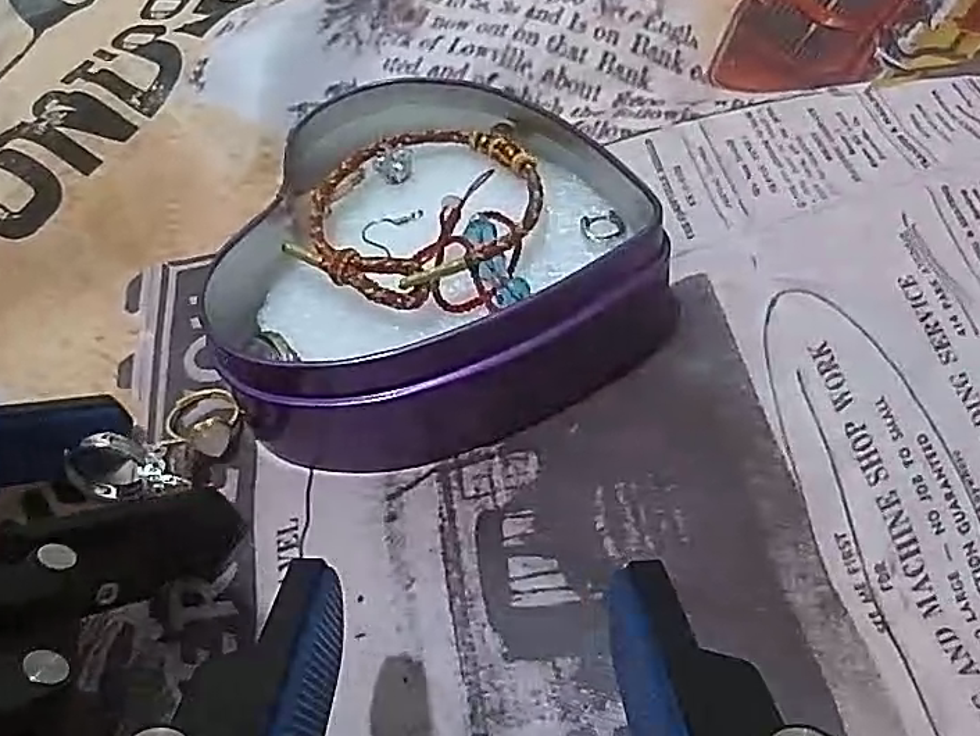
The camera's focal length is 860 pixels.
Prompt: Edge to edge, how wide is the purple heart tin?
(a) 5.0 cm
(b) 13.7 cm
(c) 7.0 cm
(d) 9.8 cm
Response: d

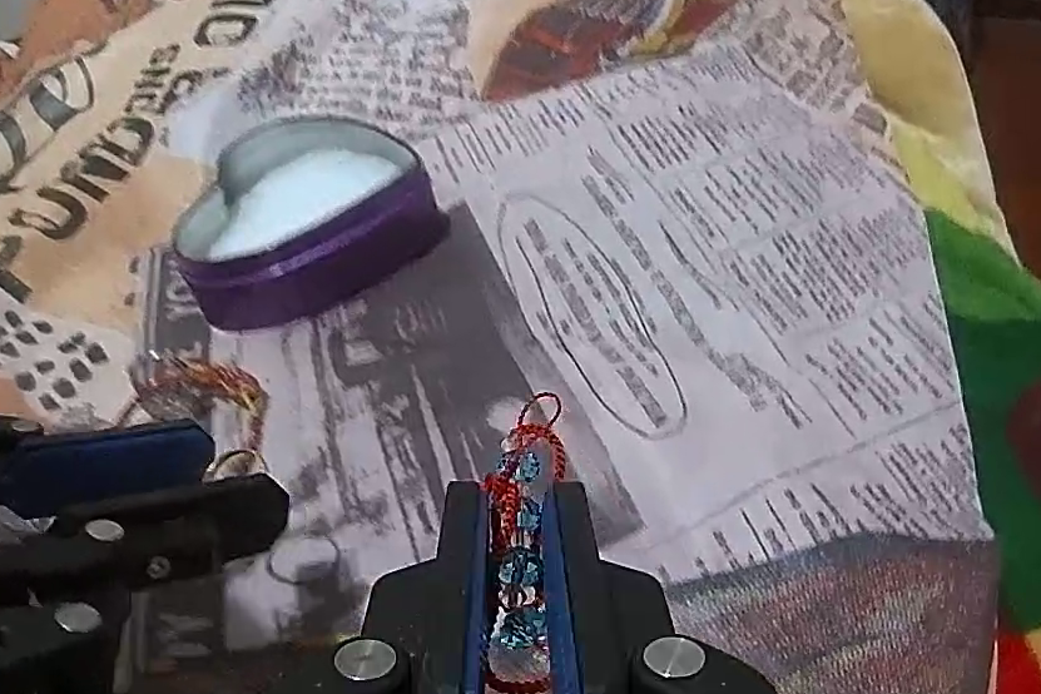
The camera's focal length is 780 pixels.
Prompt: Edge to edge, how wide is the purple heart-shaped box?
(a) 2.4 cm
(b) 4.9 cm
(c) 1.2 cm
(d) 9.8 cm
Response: d

